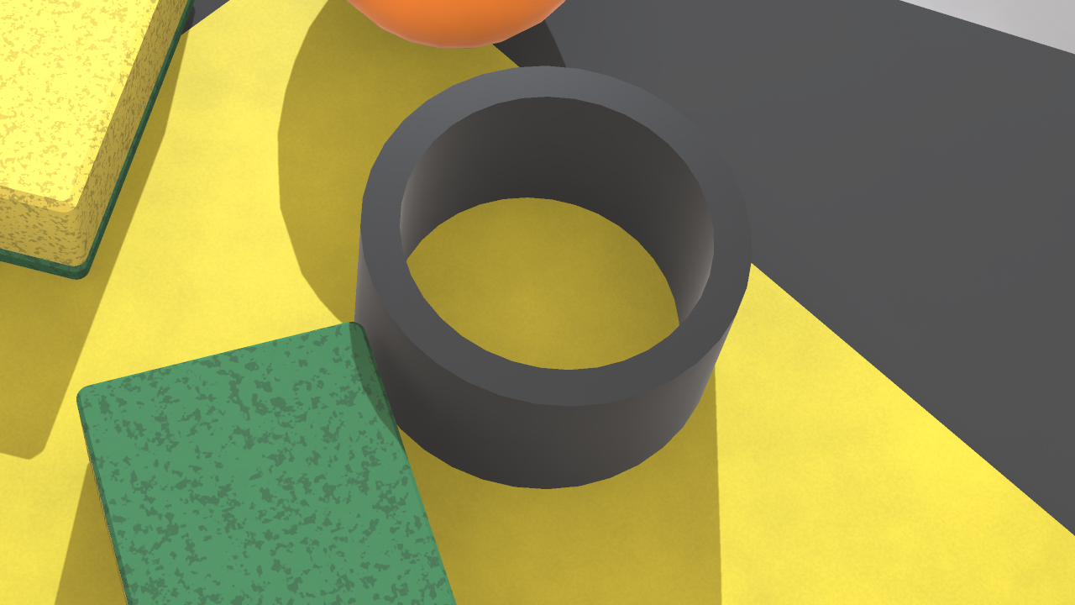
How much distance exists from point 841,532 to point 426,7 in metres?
0.171

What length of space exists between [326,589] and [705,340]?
0.105m

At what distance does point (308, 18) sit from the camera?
55.1 centimetres

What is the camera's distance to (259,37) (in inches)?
21.52

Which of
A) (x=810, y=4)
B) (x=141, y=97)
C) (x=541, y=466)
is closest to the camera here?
(x=541, y=466)

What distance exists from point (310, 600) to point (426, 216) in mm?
119

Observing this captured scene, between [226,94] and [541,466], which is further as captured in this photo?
[226,94]

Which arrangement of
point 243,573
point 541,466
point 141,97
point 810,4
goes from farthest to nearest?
point 810,4 > point 141,97 > point 541,466 > point 243,573

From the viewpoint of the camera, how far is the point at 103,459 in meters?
0.444

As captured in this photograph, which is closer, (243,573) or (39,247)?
(243,573)

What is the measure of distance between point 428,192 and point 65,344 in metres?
0.099

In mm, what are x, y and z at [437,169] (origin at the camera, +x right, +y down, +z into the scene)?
(-25, -34, 495)

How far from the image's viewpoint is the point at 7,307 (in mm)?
498

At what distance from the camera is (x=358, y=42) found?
0.550 meters

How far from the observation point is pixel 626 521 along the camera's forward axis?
0.489m

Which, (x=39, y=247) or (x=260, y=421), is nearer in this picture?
(x=260, y=421)

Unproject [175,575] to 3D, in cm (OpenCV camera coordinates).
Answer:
(-8.0, 6.0, 43.3)

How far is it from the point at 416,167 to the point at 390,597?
4.20 inches

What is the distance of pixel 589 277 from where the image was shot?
52.2cm

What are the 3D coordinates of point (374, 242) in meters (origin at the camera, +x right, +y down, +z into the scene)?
(-0.039, -0.014, 0.464)

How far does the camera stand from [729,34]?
0.568 meters

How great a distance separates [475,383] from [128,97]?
0.411ft

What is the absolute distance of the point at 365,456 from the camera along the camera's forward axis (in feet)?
1.483
